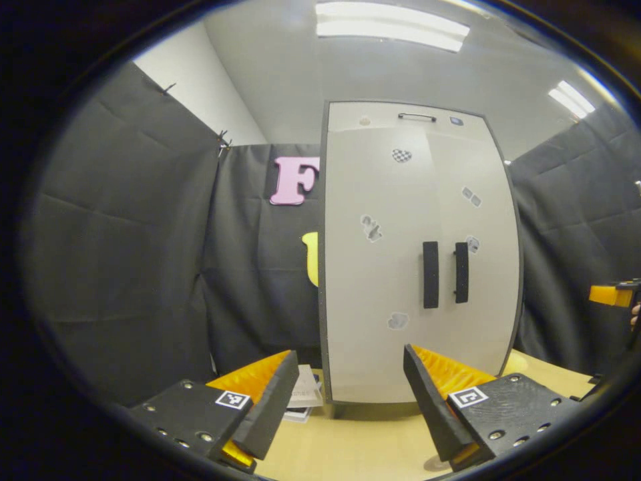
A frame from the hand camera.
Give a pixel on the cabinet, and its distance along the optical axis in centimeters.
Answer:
(418, 254), 44.5 centimeters
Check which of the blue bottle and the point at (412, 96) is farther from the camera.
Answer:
Not in the image
